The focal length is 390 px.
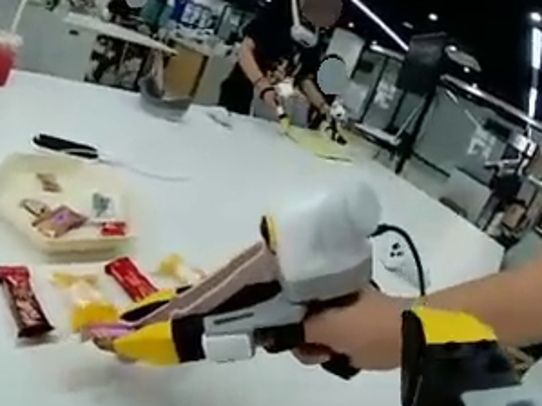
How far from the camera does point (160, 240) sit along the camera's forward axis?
0.516 m

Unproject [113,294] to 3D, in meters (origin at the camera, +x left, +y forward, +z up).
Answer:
(0.163, 0.378, -0.103)

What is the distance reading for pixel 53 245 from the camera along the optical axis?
365 millimetres

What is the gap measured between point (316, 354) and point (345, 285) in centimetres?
6.6

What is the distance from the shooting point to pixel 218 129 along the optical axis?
1196mm

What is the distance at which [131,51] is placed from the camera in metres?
3.712

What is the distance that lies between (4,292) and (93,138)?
479 millimetres

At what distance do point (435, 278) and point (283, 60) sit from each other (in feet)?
4.154

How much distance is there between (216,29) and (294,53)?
13.862 ft

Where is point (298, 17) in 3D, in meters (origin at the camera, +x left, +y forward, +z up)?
(-0.161, 1.665, 0.863)

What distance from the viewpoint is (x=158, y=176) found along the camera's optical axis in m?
0.691

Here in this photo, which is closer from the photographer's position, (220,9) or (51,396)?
(51,396)

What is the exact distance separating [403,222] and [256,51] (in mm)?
1038

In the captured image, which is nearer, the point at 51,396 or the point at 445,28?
the point at 51,396

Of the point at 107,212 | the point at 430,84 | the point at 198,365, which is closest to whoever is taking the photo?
the point at 198,365

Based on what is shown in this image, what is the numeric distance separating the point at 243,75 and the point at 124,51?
2.610 metres

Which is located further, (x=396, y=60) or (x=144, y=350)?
(x=396, y=60)

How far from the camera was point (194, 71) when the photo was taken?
15.076 ft

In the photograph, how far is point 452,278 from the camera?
2.986ft

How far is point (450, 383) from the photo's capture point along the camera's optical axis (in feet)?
0.255

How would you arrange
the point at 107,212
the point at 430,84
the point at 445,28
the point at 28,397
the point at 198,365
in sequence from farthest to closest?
1. the point at 445,28
2. the point at 430,84
3. the point at 107,212
4. the point at 198,365
5. the point at 28,397

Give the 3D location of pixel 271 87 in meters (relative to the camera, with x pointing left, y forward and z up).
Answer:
(-0.009, 1.667, 0.511)

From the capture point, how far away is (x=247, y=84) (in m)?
1.722
